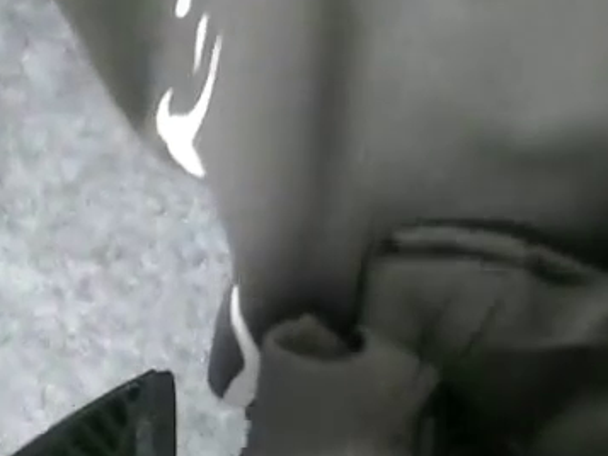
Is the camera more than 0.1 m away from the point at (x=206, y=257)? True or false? True.
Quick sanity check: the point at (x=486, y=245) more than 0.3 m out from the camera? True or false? False.
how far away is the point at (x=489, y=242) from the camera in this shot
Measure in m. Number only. 0.130
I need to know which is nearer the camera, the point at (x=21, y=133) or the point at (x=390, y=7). point at (x=390, y=7)
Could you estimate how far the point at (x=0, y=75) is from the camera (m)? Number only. 0.129
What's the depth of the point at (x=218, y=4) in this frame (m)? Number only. 0.119
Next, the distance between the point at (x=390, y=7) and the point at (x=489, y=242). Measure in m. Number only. 0.042
